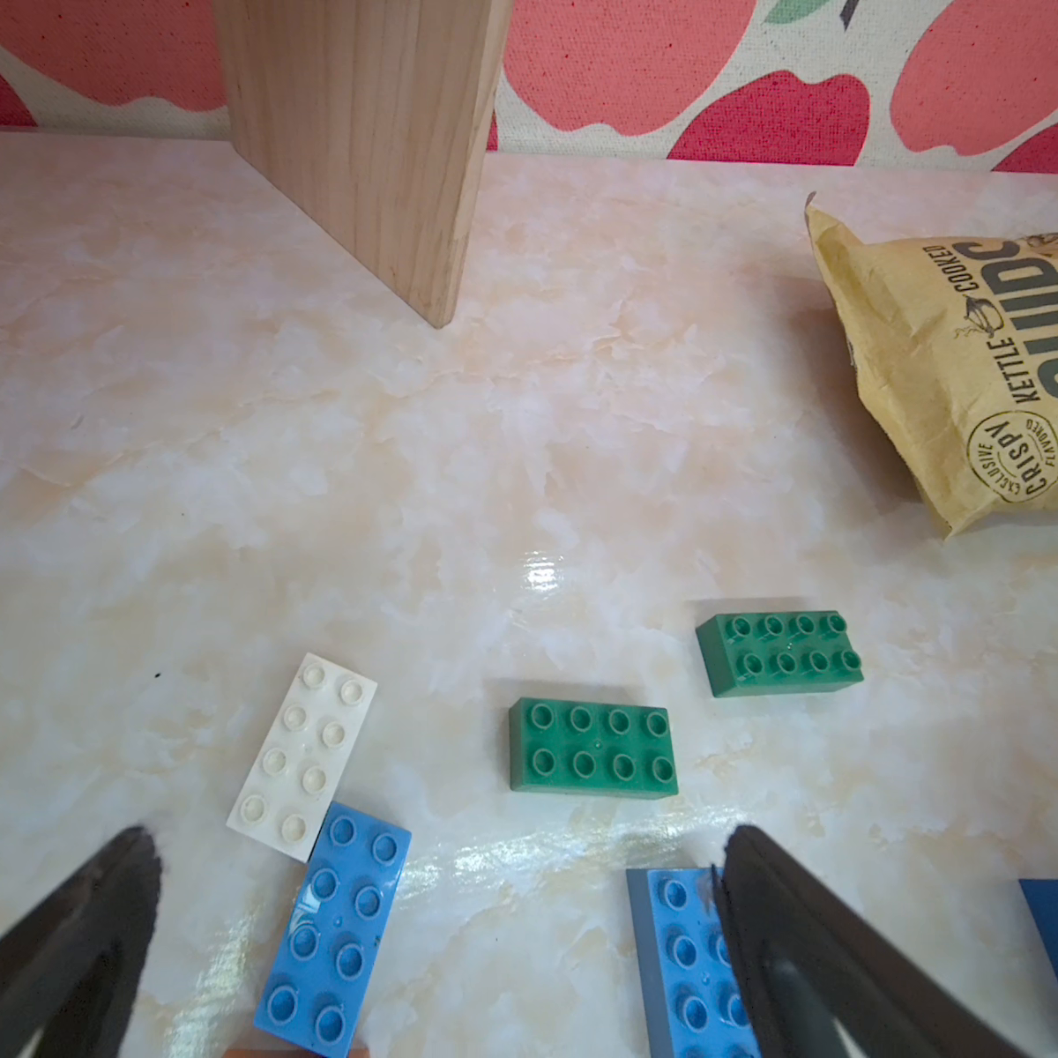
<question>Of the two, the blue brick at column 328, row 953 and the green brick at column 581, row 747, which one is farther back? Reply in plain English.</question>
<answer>As for the blue brick at column 328, row 953 and the green brick at column 581, row 747, the farther away is the green brick.</answer>
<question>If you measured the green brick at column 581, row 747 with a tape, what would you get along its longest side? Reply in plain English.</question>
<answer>Judging from the image, the green brick at column 581, row 747 is about 2.6 in long.</answer>
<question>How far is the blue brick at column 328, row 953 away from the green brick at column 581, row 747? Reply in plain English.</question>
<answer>Going straight from the blue brick at column 328, row 953 to the green brick at column 581, row 747 covers 4.4 in.</answer>
